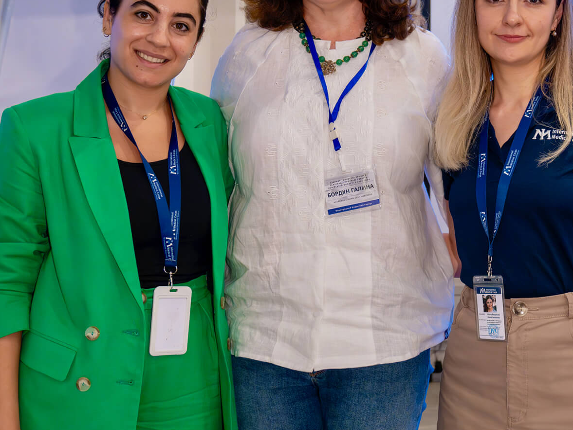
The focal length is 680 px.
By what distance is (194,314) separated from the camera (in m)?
1.44

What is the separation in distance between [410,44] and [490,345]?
2.34 ft

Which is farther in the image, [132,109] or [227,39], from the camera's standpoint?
[227,39]

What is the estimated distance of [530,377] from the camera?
1327 millimetres

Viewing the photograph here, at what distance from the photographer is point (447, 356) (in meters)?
1.51

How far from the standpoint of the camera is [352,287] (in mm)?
1445

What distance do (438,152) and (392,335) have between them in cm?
41

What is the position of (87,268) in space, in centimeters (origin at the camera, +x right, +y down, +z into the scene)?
(-37, 10, 133)

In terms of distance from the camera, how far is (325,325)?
4.71ft

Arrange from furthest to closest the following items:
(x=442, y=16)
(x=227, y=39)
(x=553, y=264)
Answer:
(x=227, y=39), (x=442, y=16), (x=553, y=264)

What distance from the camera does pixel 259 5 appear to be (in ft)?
5.53

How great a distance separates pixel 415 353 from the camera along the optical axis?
4.90 ft

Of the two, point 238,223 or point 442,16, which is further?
point 442,16

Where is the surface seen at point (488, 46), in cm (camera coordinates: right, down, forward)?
(44, -37, 145)

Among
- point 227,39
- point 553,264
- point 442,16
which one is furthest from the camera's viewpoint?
point 227,39

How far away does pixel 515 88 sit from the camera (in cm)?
146

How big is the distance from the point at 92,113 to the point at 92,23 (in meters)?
1.97

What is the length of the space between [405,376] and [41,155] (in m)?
0.88

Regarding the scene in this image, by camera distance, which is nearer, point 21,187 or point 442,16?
point 21,187

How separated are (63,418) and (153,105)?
2.18 ft

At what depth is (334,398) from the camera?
148 centimetres

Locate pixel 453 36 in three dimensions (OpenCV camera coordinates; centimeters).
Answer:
(40, -43, 160)

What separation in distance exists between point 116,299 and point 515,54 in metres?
0.96
